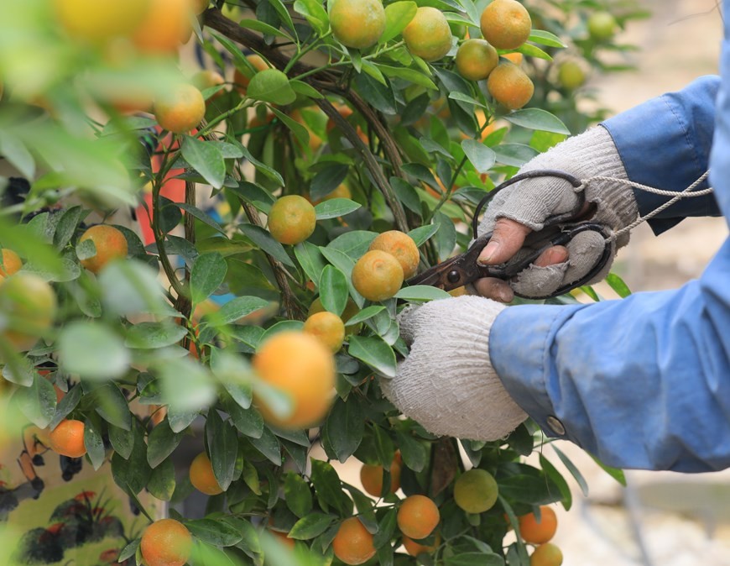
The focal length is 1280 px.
The depth of the pruning shears is 116.8 cm.
The span of the beige knit glove seen at [562, 201] from edge to edge is 11.4 cm.
Judging from the image, the pruning shears is about 17.4 cm long.
The pruning shears is roughly 10.5 cm across.
From where the picture was taken, the tree branch seen at [327, 107] is about 114.3 cm away.
The physical length of the jacket cuff seen at [529, 358] comes to roughly 10.4 cm.
